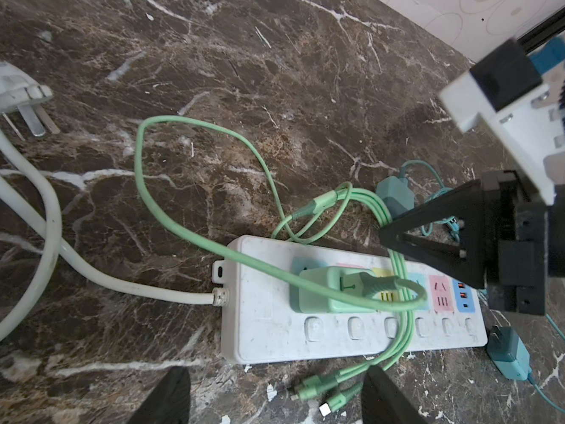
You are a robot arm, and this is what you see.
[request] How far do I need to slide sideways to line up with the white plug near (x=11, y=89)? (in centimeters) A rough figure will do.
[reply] 14 to the left
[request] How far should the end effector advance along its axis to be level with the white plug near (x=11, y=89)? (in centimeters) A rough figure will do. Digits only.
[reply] 10
